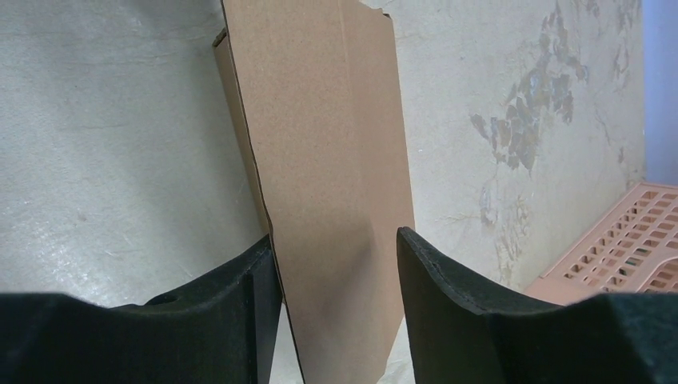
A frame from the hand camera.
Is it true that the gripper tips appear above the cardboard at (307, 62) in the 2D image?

no

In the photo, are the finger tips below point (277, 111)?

yes

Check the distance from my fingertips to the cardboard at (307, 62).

7.0 cm

